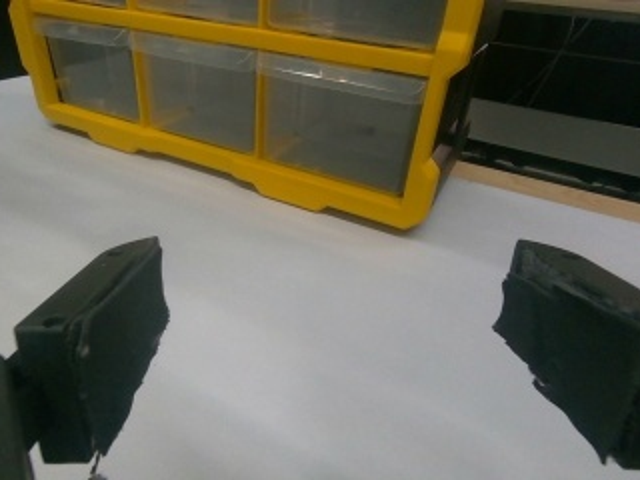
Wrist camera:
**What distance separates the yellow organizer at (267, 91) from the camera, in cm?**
The yellow organizer at (267, 91) has a depth from the camera of 31.0 cm.

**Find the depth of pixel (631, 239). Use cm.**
The estimated depth of pixel (631, 239) from the camera is 34.0 cm.

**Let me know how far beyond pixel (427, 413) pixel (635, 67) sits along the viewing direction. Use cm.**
Seen from the camera, pixel (635, 67) lies further off than pixel (427, 413) by about 116.5 cm.

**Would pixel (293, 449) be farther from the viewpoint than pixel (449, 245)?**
nope

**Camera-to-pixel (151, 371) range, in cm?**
The distance between the lens and pixel (151, 371) is 19.4 cm.

